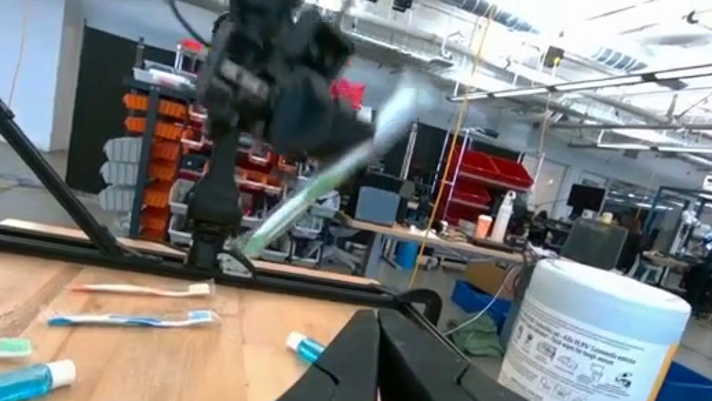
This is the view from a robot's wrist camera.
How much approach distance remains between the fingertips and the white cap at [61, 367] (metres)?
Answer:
0.234 m
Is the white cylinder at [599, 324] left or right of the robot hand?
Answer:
right
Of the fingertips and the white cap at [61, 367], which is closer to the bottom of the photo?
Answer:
the white cap at [61, 367]
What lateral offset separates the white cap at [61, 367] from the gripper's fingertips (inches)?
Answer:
left by 9.8 in
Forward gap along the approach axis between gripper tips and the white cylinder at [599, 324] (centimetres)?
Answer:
17.1 cm
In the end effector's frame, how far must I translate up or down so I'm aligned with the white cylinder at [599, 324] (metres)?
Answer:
down by 0.098 m
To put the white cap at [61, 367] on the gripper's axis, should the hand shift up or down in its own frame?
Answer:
down
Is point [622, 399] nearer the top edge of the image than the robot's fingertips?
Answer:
no
